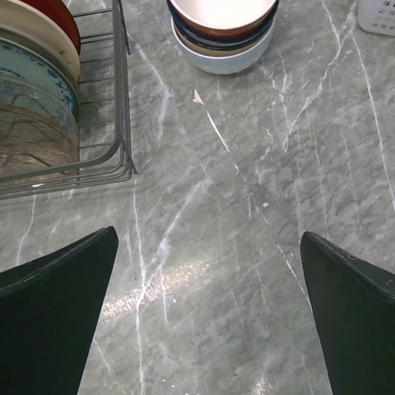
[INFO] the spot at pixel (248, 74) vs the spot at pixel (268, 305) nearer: the spot at pixel (268, 305)
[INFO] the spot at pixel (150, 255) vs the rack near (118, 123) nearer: the rack near (118, 123)
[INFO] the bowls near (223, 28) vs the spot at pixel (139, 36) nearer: the bowls near (223, 28)
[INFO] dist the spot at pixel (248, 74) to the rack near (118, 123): 204 millimeters
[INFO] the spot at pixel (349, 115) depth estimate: 372 millimeters
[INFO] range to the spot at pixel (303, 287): 325 millimeters
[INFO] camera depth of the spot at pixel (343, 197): 345 millimeters
